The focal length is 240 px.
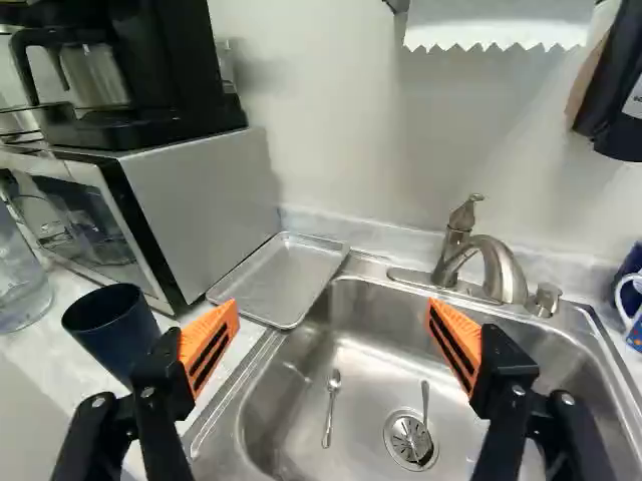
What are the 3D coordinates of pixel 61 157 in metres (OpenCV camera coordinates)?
(-0.400, -0.141, 0.341)

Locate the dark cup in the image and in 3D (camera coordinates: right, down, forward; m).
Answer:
[114,347], at (-0.275, 0.122, 0.299)

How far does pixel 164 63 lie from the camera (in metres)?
0.380

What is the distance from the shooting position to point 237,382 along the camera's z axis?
1.276 ft

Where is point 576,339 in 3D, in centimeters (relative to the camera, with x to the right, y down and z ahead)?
(47.0, 16.7, 44.3)

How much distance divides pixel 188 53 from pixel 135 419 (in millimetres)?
543

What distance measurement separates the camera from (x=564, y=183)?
18.49 inches

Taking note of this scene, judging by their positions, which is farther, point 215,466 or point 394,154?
point 394,154

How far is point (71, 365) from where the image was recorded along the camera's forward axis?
0.414 metres

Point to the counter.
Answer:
[42, 347]

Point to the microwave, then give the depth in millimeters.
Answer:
[196, 210], 455 millimeters

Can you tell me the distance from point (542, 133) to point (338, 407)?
0.708m

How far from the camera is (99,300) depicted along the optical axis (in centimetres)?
33.3

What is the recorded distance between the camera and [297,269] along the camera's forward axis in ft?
2.072

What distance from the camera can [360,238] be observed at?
692 mm

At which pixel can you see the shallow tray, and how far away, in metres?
(283, 279), 0.598 metres

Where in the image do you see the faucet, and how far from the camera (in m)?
(491,262), 0.331 m

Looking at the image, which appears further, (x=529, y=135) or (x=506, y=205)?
(x=506, y=205)

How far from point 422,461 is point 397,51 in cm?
81.6

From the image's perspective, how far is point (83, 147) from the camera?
1.232 ft

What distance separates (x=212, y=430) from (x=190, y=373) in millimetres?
303

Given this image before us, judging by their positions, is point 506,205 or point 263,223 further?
point 263,223
